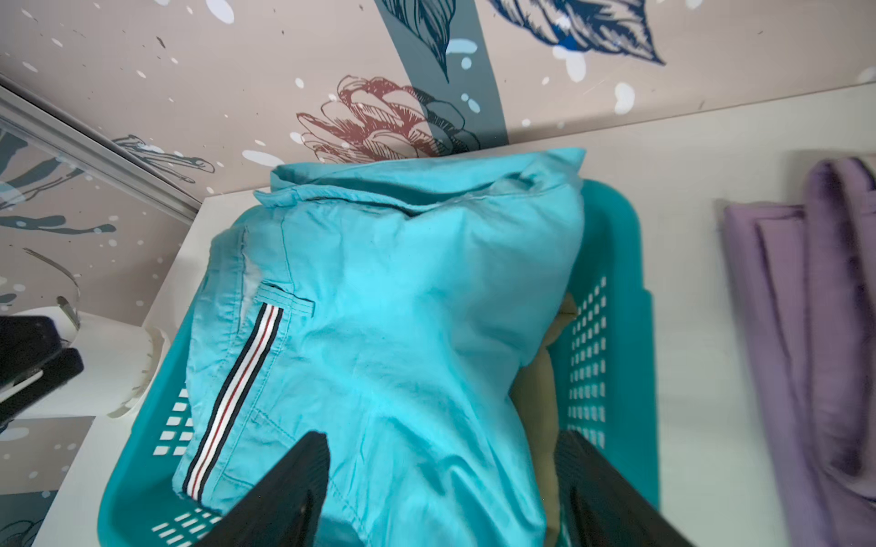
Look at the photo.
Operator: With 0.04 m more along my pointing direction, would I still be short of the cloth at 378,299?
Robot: Yes.
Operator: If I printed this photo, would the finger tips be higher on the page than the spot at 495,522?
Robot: Yes.
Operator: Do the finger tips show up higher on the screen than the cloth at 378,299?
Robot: No.
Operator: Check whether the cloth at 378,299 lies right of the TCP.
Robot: No.
